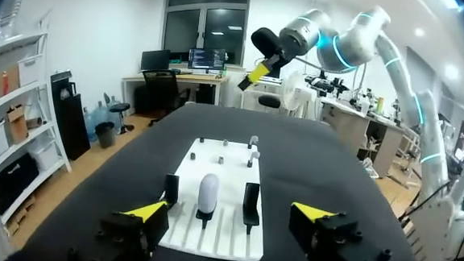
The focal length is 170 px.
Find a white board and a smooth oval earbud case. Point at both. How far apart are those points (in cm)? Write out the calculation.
White board: pixel (222, 229), depth: about 20.4 cm
Smooth oval earbud case: pixel (206, 193), depth: about 20.3 cm
Difference across the image: about 5.6 cm
Depth difference = 20.4 - 20.3 = 0.1 cm
Total distance = sqrt(difference across the image^2 + depth difference^2) = sqrt(5.6^2 + 0.1^2) = 5.6 cm
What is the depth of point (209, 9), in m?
2.356
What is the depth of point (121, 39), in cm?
188.3
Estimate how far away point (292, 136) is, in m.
0.528
